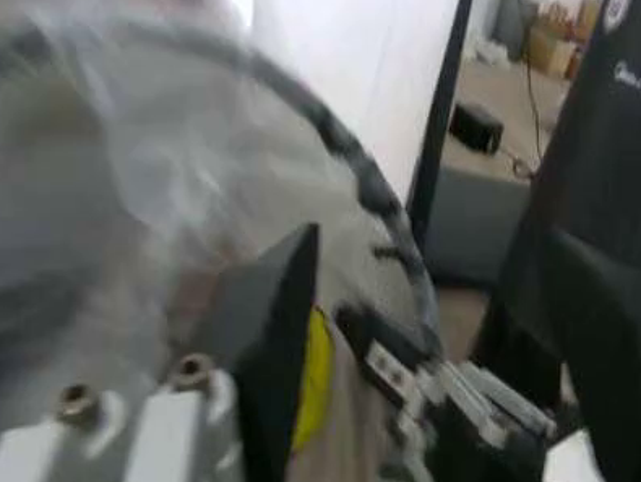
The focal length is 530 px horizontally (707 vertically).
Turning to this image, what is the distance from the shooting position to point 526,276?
777 millimetres

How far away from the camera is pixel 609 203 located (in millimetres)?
676

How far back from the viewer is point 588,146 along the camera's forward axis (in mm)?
687

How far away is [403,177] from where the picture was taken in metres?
0.769
